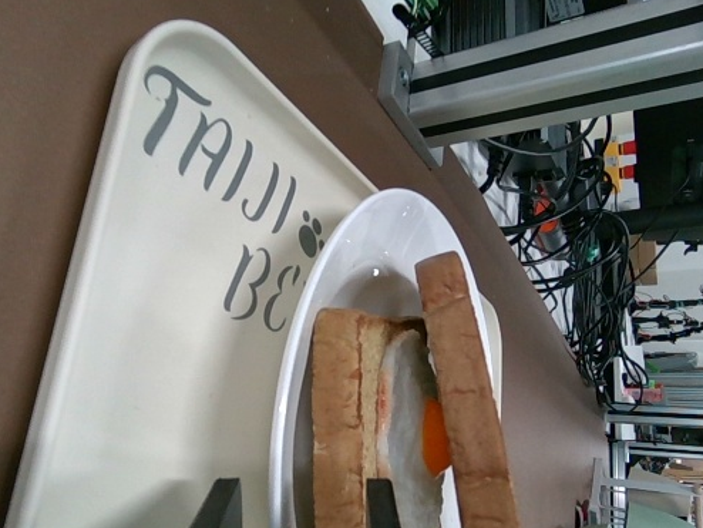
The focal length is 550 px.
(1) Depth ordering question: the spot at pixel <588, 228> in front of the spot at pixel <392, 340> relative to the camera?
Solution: no
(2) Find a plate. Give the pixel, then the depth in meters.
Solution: <362, 245>, 0.213 meters
